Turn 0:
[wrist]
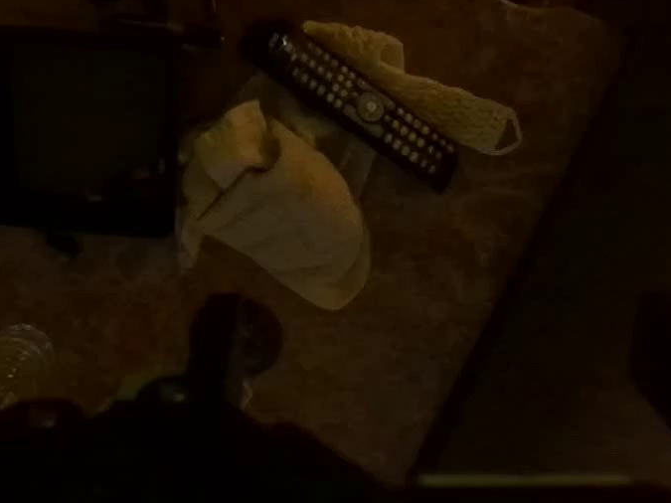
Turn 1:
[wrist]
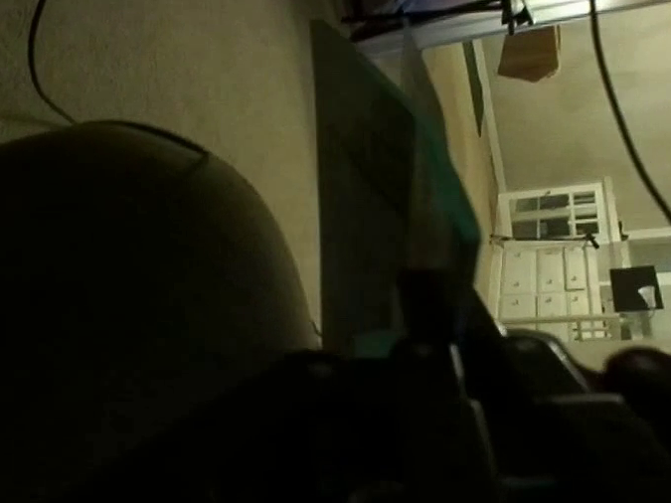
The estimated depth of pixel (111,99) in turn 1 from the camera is 54.2 inches.
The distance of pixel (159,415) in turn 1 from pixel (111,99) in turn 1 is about 50.2 inches.
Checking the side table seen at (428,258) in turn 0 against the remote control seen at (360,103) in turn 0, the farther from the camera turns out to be the side table.
